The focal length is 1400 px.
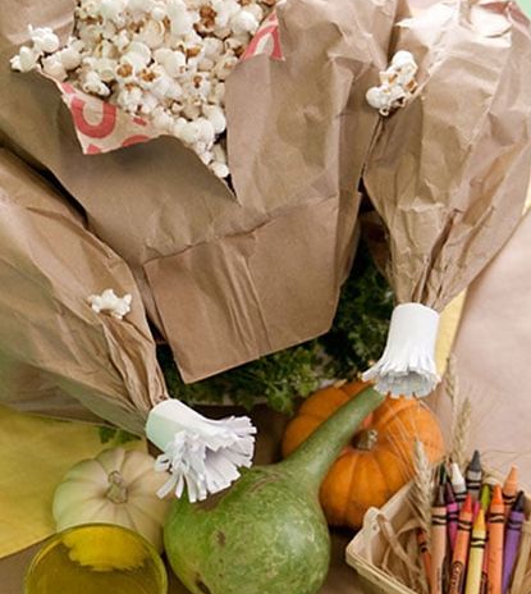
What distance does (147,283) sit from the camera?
1134 millimetres

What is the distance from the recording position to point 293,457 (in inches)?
45.3

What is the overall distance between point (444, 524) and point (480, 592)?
0.06 m

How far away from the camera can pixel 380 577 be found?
3.51 feet

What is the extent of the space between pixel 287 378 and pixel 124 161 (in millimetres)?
241

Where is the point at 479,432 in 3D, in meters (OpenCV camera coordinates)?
(0.19, 0.12, 1.28)

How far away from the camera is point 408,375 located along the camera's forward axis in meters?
1.08

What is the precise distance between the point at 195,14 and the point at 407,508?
431 millimetres

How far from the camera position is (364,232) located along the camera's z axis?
1.27 m

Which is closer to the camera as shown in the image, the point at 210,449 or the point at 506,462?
the point at 210,449

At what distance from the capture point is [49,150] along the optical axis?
3.68 feet

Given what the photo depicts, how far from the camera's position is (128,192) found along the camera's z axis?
1123 mm

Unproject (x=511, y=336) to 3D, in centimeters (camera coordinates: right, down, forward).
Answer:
(24, 4, 136)

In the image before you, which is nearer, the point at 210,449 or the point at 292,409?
the point at 210,449

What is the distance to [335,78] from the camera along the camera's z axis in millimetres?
1156

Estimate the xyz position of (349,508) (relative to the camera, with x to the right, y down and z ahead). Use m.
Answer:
(0.07, 0.18, 1.18)

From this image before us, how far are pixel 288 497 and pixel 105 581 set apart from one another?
0.52ft

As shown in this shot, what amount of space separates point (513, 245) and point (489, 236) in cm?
23

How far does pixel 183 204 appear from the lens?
1132 mm

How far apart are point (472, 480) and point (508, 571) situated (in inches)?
3.0
